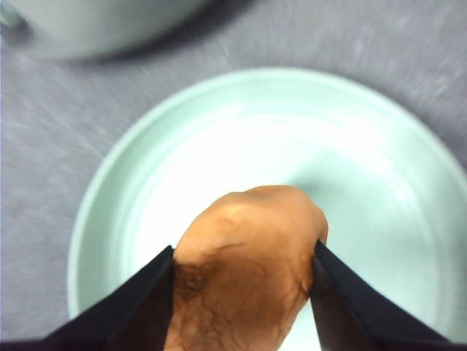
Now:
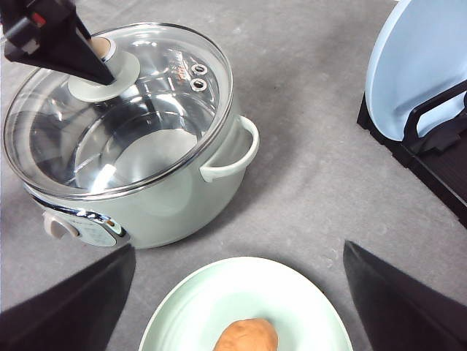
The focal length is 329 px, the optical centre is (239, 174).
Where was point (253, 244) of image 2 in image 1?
[287, 52]
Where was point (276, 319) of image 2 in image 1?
[326, 187]
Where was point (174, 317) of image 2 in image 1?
[140, 178]
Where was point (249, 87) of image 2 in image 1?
out of view
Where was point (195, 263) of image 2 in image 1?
[179, 88]
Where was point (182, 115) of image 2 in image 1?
out of view
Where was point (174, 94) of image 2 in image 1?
out of view
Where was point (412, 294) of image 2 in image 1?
on the gripper
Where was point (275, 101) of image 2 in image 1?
out of view
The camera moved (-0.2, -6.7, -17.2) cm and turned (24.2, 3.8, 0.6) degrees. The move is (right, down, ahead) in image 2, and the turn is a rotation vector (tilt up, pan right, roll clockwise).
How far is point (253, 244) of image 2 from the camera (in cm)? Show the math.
In image 1: (287, 52)
Lens distortion: small
With the camera's turn undone = (287, 52) rotated by (-24.2, -3.8, -0.6) degrees = (262, 196)
Disparity in y = 196 − 244 = -48 px
Pixels from centre = 196 − 174 = 22 px
Depth = (focal length × move down − pixels from centre × move ahead) ÷ disparity = (329 × (-6.7) − 22 × (-17.2)) ÷ (-48) = (-2204.3 − (-378.4)) ÷ (-48) = -1825.9 ÷ (-48) = 38.0 cm
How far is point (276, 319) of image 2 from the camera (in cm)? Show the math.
In image 1: (326, 187)
Lens distortion: small
With the camera's turn undone = (326, 187) rotated by (-24.2, -3.8, -0.6) degrees = (312, 335)
Disparity in x = 312 − 276 = 36 px
Pixels from centre = 312 − 239 = 73 px
Depth = (focal length × move right − pixels from centre × move ahead) ÷ disparity = (329 × (-0.2) − 73 × (-17.2)) ÷ 36 = (-65.8 − (-1255.6)) ÷ 36 = 1189.8 ÷ 36 = 33.0 cm
